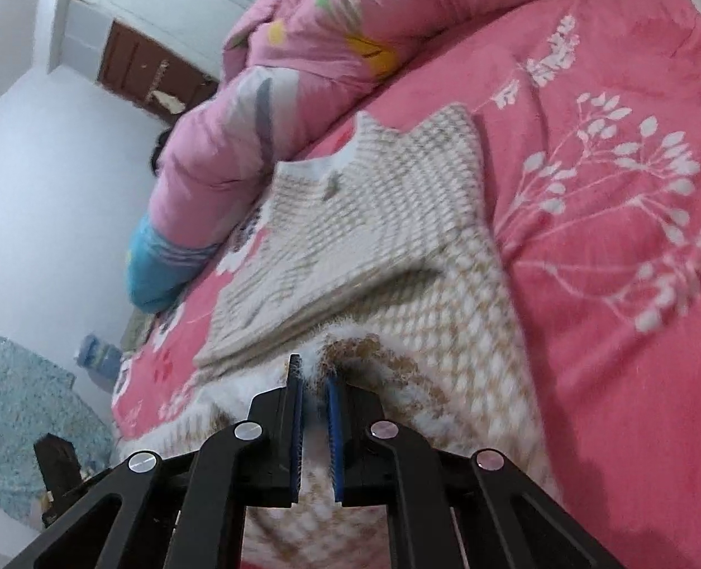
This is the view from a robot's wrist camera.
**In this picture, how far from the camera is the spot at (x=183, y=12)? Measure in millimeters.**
About 1621 mm

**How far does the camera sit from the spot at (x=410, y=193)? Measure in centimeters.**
About 29.0 cm

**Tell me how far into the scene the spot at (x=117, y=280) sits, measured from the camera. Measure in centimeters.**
About 213.9 cm

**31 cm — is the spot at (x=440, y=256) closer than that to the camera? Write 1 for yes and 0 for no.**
1

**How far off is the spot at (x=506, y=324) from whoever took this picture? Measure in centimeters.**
About 16.5 cm

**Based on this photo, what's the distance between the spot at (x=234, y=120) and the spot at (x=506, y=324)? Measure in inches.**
About 25.3 in

